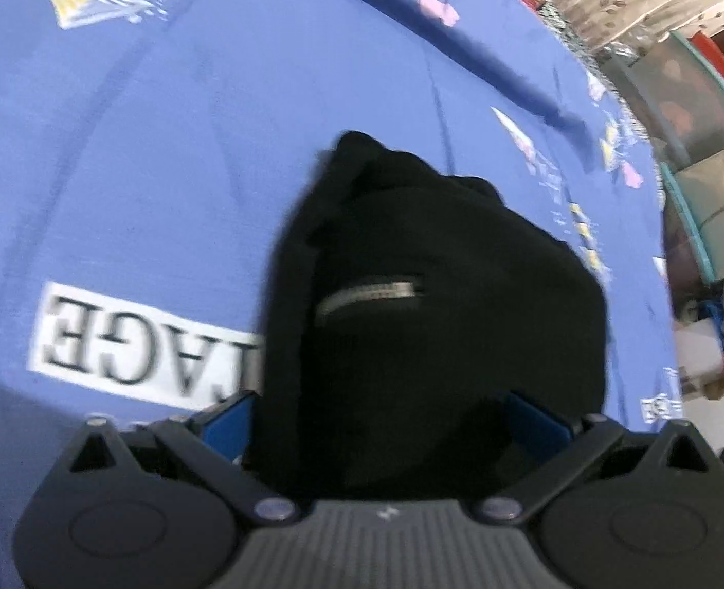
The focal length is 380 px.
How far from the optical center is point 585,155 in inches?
23.15

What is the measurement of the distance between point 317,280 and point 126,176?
0.098m

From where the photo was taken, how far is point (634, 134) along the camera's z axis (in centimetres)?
66.9

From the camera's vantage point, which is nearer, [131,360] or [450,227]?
[131,360]

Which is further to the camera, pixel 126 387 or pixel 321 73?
pixel 321 73

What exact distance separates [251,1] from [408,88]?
0.546ft

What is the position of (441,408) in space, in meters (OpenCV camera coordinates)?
(0.027, 0.040, 0.128)

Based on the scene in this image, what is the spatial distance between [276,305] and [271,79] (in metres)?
0.160

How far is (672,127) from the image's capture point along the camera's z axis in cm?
80.4

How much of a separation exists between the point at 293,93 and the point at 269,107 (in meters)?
0.027

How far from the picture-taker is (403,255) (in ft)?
0.479

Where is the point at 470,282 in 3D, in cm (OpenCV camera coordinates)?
(4.3, -0.5, 14.8)

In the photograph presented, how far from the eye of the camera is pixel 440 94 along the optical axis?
35.8 centimetres

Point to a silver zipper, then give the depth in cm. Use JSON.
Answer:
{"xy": [373, 293], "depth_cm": 13.8}

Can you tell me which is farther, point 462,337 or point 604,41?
point 604,41

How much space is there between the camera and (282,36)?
0.242 meters

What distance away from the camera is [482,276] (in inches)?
6.00

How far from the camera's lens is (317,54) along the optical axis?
0.258 m

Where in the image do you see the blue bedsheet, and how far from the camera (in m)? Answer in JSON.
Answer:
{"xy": [146, 157], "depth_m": 0.148}
